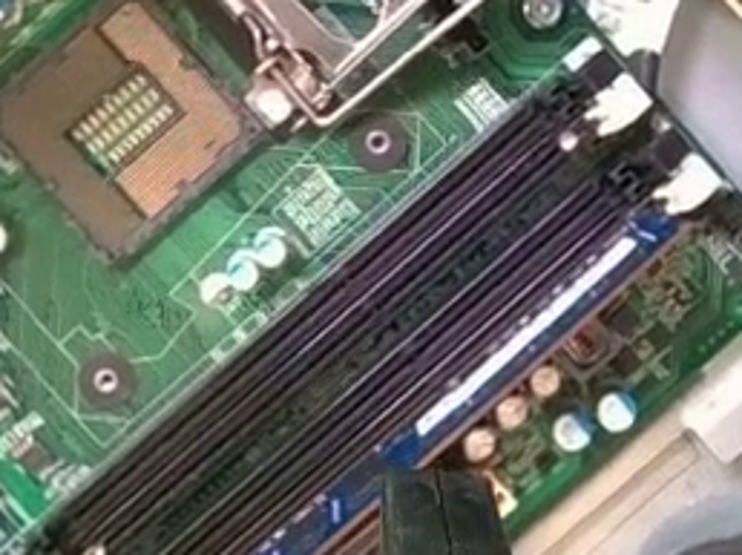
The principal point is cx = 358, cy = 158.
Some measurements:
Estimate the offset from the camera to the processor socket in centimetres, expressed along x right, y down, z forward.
(-4.7, -0.9, 23.2)

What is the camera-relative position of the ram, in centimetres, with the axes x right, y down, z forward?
(3.2, 3.2, 21.2)

